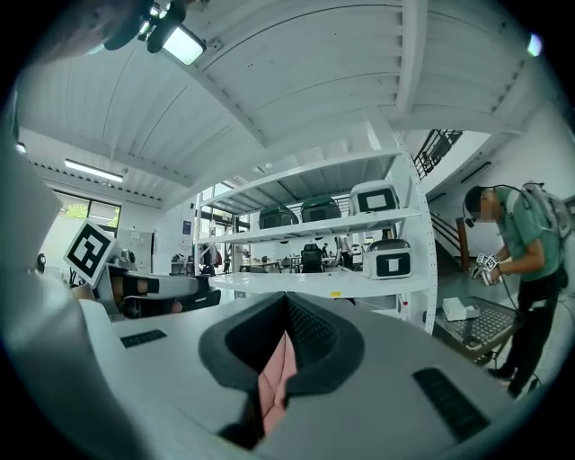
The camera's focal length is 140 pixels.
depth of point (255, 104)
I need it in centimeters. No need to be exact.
About 122 cm from the camera.
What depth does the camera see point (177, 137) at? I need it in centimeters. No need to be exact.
Estimated at 141 cm.
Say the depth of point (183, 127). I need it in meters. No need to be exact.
I'd say 1.29 m.
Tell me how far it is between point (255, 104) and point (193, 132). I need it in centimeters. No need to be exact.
Estimated: 97 cm.
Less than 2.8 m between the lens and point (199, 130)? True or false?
True.
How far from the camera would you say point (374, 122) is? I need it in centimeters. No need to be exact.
I'd estimate 115 cm.
